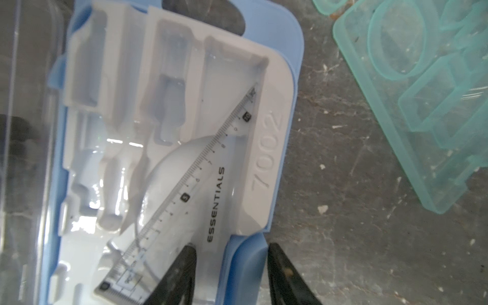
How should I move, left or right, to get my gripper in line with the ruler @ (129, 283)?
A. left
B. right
A
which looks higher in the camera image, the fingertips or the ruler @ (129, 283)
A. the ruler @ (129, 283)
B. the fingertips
B
